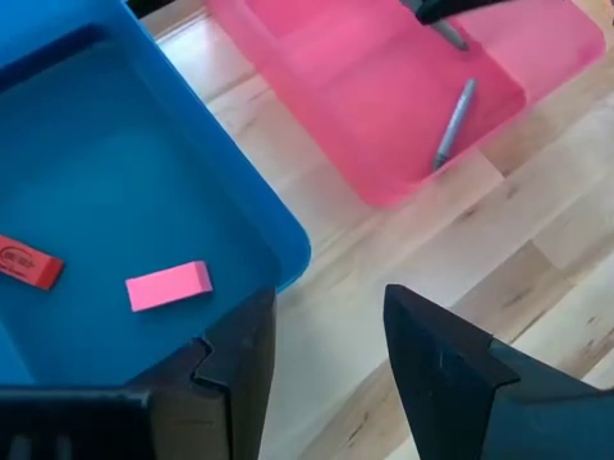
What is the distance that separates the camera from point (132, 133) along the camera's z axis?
29.8 cm

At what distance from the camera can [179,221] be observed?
0.283 metres

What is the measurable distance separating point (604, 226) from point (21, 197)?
1.366 feet

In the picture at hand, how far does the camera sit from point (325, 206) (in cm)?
29.5

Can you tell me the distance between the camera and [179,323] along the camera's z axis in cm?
26.4

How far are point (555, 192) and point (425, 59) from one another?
0.145 meters

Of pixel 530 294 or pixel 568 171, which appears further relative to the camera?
pixel 568 171

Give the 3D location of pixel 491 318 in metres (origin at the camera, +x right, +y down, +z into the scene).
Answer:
(0.125, 0.060, 0.280)

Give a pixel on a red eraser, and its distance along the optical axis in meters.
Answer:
[21, 261], 0.257 meters

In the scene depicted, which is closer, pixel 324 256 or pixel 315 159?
pixel 324 256

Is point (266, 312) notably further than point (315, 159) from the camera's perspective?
No

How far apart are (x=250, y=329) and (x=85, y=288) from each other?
0.231 metres

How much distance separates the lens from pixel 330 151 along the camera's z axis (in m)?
0.302

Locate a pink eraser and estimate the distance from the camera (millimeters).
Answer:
(168, 286), 259 millimeters

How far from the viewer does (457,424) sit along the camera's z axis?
0.069 m

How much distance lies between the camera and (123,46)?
30.9 centimetres

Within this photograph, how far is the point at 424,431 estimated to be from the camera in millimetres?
82

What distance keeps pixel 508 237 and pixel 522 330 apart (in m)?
0.065

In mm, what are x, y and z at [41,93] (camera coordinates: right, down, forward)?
(-196, -100, 300)
